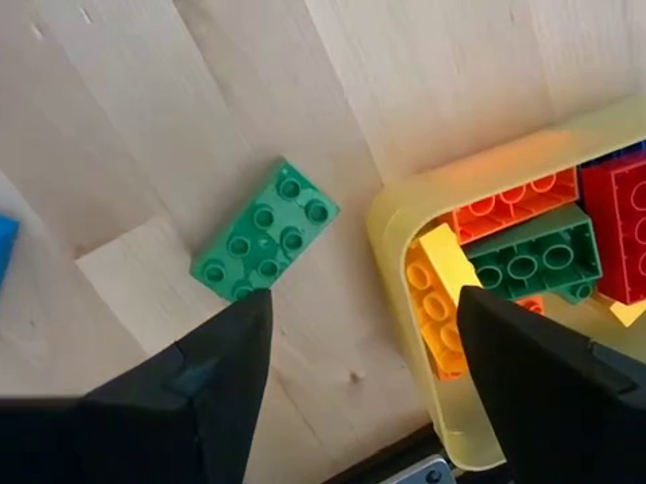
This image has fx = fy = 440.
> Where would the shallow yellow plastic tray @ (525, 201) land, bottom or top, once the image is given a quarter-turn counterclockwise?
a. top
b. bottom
a.
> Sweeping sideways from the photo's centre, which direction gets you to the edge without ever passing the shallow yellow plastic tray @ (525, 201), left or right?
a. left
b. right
a.
